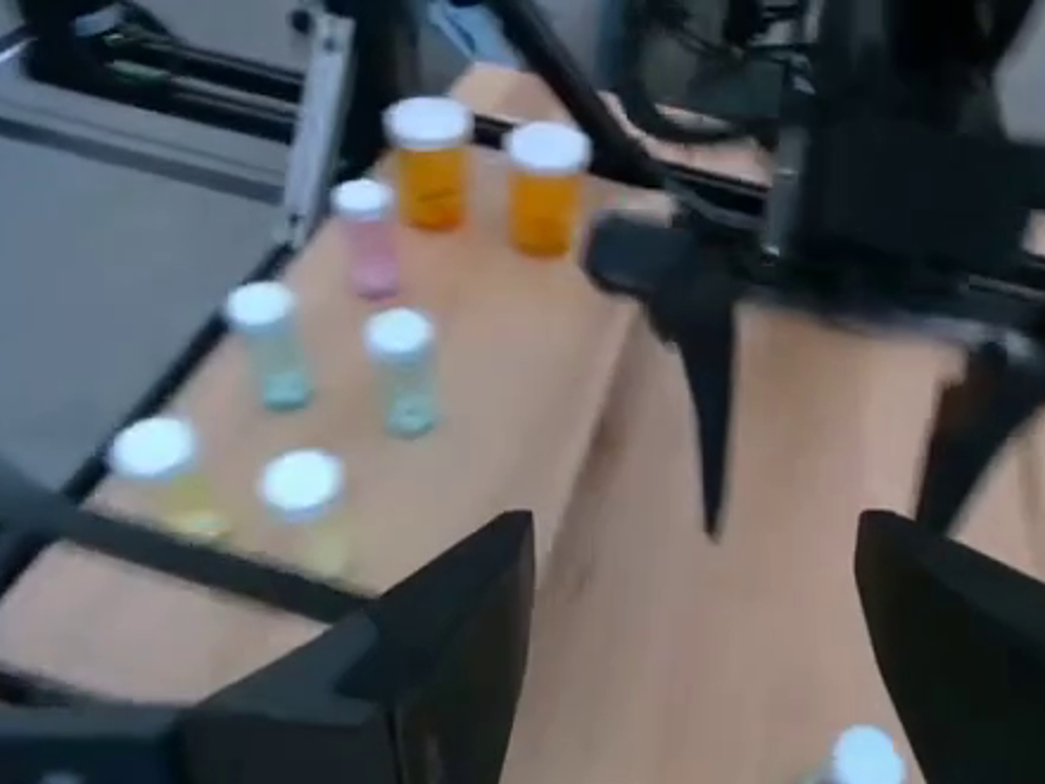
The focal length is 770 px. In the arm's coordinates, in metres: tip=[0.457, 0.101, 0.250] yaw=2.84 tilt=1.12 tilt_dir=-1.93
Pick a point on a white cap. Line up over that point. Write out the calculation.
White cap: pixel (428, 122)
Where the gripper would land: below the picture
Offset right in the picture ≈ -0.109 m
Offset up in the picture ≈ 0.362 m
Picture right, in the arm's axes = (cos(yaw), sin(yaw)) = (cos(2.84), sin(2.84)) = (-0.955, 0.297)
Picture up, in the arm's axes = (-sin(yaw), cos(yaw)) = (-0.297, -0.955)
Move = offset right · picture right + offset up · picture up = -0.109 · (-0.955, 0.297) + 0.362 · (-0.297, -0.955) = (-0.003, -0.378) m
Target = tip + move = (0.457, 0.101) + (-0.003, -0.378) = (0.454, -0.277) m
Length of the move = √((-0.003)² + (-0.378)²) = 0.378 m
Lined up to begin with (within 0.02 m)? 0.378 ≥ 0.02, so no
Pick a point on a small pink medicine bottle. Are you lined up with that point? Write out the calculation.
Small pink medicine bottle: pixel (359, 198)
Where the gripper would land: below the picture
Offset right in the picture ≈ -0.131 m
Offset up in the picture ≈ 0.286 m
Picture right, in the arm's axes = (cos(yaw), sin(yaw)) = (cos(2.84), sin(2.84)) = (-0.955, 0.297)
Picture up, in the arm's axes = (-sin(yaw), cos(yaw)) = (-0.297, -0.955)
Move = offset right · picture right + offset up · picture up = -0.131 · (-0.955, 0.297) + 0.286 · (-0.297, -0.955) = (0.040, -0.312) m
Target = tip + move = (0.457, 0.101) + (0.040, -0.312) = (0.497, -0.211) m
Length of the move = √(0.040² + (-0.312)²) = 0.315 m
Lined up (within 0.02 m)? 0.315 ≥ 0.02, so no
